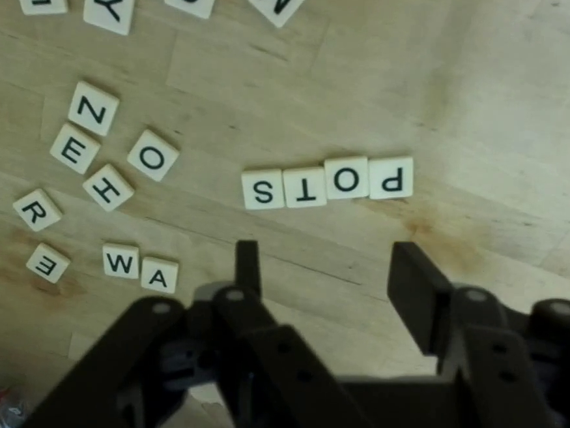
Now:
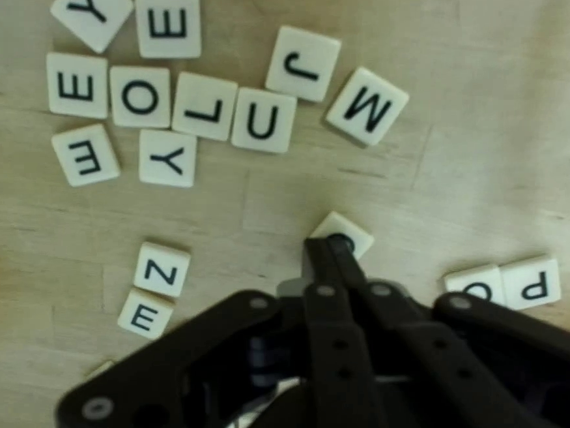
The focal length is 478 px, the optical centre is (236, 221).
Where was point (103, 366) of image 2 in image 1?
[34, 194]
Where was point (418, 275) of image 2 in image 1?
[305, 155]
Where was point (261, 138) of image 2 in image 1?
[188, 1]
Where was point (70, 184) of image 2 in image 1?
[23, 12]
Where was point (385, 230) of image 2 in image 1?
[283, 109]
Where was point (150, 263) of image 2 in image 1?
[83, 99]
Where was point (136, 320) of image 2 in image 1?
[66, 152]
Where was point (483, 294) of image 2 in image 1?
[351, 180]
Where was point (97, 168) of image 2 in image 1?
[47, 0]
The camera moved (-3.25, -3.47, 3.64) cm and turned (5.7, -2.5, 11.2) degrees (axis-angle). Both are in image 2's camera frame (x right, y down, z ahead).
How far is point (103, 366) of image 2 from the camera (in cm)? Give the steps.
Same point in image 1: (34, 194)
Lens distortion: small
Without the rotation = (34, 194) rotated by (-5.7, 2.5, -11.2) degrees = (61, 279)
Shift in y = 279 - 366 = -87 px
Pixels from centre = 279 - 221 = 58 px
Depth = (focal length * move down - pixels from centre * move ahead) / shift = (478 * (-3.47) - 58 * 3.64) / (-87) = (-1658.66 - 211.12) / (-87) = -1869.78 / (-87) = 21.5 cm
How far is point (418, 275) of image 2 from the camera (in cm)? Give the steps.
Same point in image 1: (305, 155)
Lens distortion: small
Without the rotation = (305, 155) rotated by (-5.7, 2.5, -11.2) degrees = (316, 188)
Shift in x = 316 - 418 = -102 px
Pixels from centre = 316 - 236 = 80 px
Depth = (focal length * move right - pixels from centre * move ahead) / shift = (478 * (-3.25) - 80 * 3.64) / (-102) = (-1553.5 - 291.2) / (-102) = -1844.7 / (-102) = 18.1 cm
